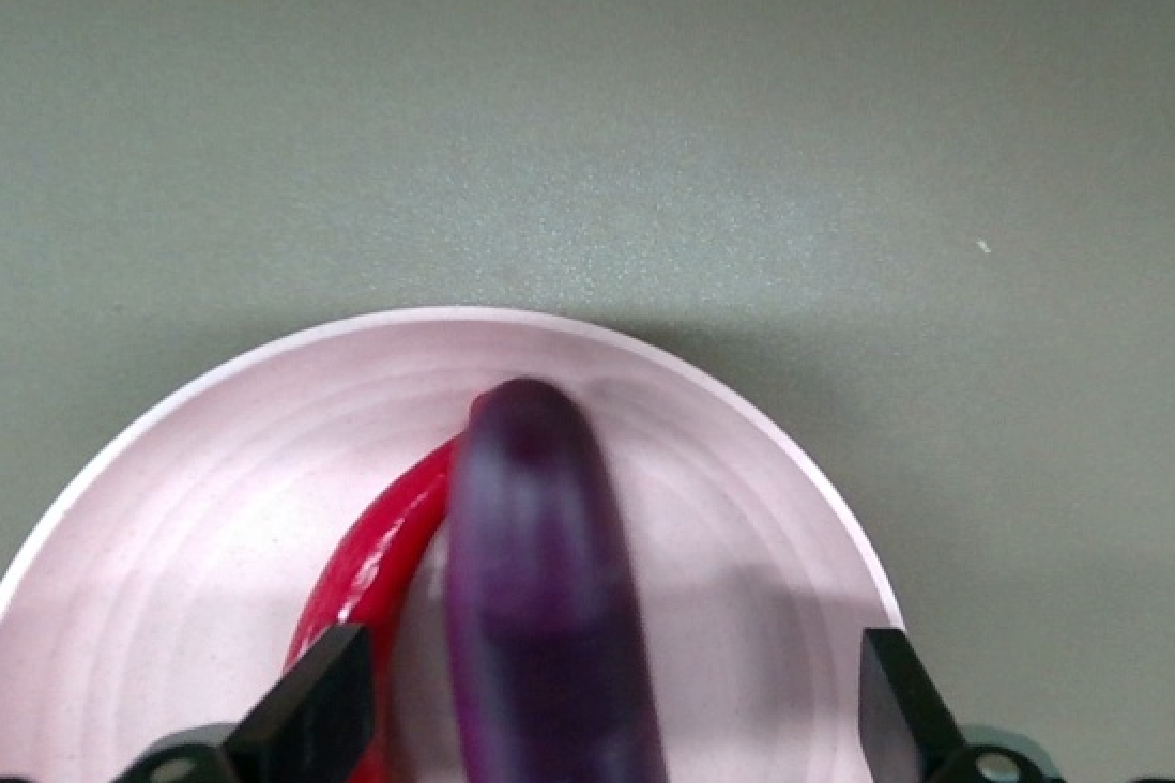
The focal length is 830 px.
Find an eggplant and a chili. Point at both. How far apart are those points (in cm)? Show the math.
Eggplant: at (548, 619), depth ≈ 15.8 cm
Chili: at (377, 559), depth ≈ 17.7 cm
Difference across the image ≈ 4.0 cm
Depth difference = 17.7 - 15.8 = 1.9 cm
Total distance = sqrt(difference across the image^2 + depth difference^2) = sqrt(4.0^2 + 1.9^2) = 4.4 cm
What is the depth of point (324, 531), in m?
0.19
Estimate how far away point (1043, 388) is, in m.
0.21
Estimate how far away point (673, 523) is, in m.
0.19
